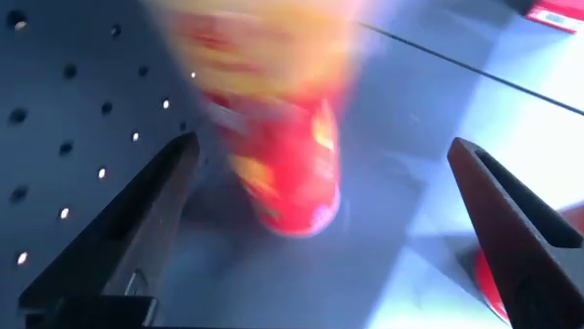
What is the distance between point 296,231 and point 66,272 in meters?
0.166

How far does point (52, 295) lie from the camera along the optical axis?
0.065 m

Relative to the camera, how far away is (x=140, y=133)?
17.2 centimetres

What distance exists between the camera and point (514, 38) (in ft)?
1.025

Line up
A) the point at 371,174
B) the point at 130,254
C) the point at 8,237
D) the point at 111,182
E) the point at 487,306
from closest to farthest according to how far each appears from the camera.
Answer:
the point at 130,254
the point at 8,237
the point at 111,182
the point at 487,306
the point at 371,174

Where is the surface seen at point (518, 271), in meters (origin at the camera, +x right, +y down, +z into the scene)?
(0.061, 0.028, 0.085)

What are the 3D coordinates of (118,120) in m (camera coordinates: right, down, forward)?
(-0.082, -0.021, 0.156)

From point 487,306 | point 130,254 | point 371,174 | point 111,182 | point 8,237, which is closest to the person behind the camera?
point 130,254

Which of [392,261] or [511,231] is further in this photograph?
[392,261]

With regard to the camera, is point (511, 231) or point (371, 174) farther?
point (371, 174)

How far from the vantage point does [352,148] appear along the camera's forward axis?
26.9 centimetres

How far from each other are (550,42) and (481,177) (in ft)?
1.002

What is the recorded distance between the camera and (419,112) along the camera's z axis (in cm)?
28.4

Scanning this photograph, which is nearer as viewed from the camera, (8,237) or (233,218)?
(8,237)

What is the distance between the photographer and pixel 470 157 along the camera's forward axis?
108 mm

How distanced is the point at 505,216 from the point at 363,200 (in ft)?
0.521

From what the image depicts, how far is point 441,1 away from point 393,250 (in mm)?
272

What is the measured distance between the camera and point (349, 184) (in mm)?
254

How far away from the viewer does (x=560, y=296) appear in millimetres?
70

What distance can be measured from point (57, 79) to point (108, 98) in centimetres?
2.3

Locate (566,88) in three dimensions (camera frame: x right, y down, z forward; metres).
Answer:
(0.248, -0.069, 0.285)

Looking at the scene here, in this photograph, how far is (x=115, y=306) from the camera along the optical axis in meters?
0.063

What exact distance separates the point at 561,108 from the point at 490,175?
0.258m
